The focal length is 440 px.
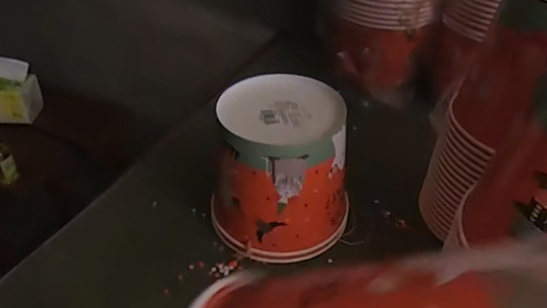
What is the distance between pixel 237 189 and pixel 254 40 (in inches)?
22.90

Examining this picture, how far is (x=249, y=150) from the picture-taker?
406 mm

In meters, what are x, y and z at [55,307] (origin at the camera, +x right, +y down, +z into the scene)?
(-0.225, 0.159, 0.451)

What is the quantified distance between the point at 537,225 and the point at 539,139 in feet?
0.169

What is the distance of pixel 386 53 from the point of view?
67.8 centimetres

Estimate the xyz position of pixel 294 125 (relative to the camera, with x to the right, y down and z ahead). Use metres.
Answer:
(0.022, -0.029, 0.439)

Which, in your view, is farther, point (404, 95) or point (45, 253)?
point (404, 95)

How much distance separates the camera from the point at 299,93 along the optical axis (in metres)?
0.469

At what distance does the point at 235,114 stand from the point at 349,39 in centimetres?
32.7

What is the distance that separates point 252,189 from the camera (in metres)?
0.426

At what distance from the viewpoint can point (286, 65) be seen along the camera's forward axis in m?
0.865

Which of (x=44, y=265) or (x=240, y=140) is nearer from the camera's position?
(x=240, y=140)

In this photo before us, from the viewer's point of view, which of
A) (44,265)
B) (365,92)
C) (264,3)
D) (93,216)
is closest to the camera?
(44,265)

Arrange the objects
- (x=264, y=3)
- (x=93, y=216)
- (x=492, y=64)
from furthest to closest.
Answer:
(x=264, y=3)
(x=93, y=216)
(x=492, y=64)

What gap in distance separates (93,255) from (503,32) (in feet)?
1.568

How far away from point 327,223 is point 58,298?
292mm

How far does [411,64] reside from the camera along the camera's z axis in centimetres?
68.6

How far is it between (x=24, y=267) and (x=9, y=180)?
19.52 inches

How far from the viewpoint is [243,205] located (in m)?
0.445

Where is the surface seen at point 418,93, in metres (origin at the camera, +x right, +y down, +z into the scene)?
(0.237, -0.098, 0.711)

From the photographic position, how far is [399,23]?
633 millimetres

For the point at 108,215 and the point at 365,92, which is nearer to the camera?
the point at 108,215

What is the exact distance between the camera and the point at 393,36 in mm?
665
